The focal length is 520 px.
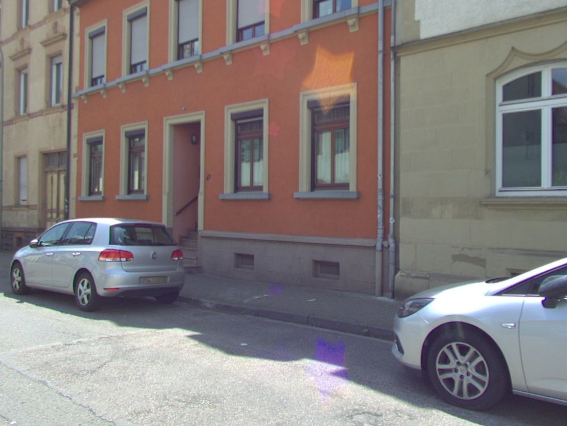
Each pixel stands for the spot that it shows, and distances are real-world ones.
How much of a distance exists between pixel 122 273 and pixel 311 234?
394 cm

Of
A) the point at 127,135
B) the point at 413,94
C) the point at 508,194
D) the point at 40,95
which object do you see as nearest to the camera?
the point at 508,194

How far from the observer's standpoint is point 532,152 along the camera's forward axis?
25.3 ft

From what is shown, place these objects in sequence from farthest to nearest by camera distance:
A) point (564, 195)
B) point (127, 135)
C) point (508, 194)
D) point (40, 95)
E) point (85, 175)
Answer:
1. point (40, 95)
2. point (85, 175)
3. point (127, 135)
4. point (508, 194)
5. point (564, 195)

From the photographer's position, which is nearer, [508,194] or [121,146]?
[508,194]

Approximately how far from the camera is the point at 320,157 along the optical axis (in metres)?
10.7

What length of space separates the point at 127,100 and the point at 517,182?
35.7 ft

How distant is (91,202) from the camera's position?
1589 centimetres

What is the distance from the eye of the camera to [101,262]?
25.9 feet

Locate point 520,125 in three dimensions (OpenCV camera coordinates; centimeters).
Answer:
(355, -128, 781)

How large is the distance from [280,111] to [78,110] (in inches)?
347

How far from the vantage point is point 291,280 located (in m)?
10.5

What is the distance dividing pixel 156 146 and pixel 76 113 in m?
4.76

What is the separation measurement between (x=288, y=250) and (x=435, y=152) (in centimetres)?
364

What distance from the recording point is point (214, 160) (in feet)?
39.8

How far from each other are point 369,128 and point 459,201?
218cm

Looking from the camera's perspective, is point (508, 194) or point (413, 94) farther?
point (413, 94)

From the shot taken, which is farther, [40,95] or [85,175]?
[40,95]

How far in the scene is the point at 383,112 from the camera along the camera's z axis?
917 cm

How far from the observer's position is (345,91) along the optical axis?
32.0ft

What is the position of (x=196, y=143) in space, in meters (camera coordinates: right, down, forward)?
(-2.39, -1.84, 13.95)

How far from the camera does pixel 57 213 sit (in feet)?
58.4

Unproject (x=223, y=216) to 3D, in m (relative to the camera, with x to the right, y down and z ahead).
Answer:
(-1.41, 0.08, 11.95)
